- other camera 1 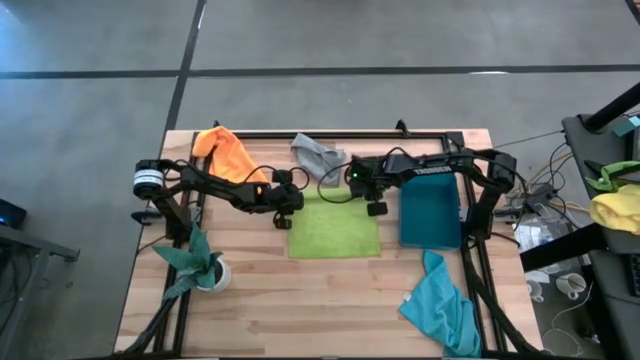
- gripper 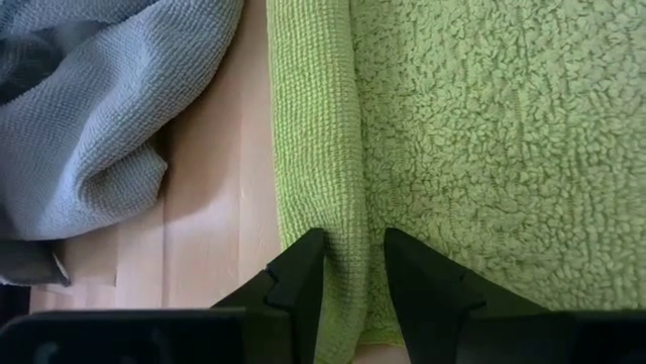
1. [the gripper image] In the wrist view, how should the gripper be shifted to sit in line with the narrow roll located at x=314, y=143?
Left: 14 millimeters, then up: 33 millimeters.
